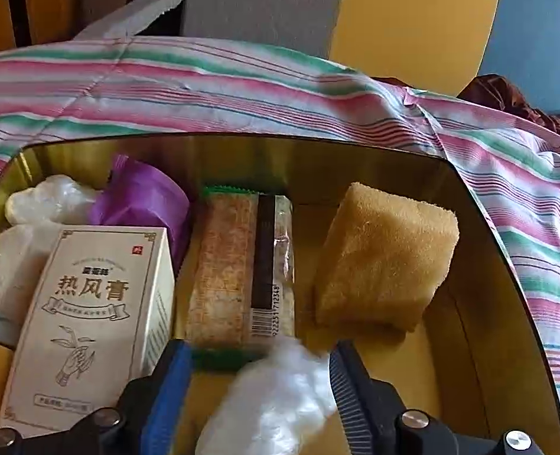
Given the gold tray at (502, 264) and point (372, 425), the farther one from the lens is the gold tray at (502, 264).
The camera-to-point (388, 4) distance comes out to 70.2 cm.
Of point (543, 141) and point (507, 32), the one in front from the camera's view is point (543, 141).
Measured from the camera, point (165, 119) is 28.6 cm away.
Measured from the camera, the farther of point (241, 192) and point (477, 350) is point (241, 192).
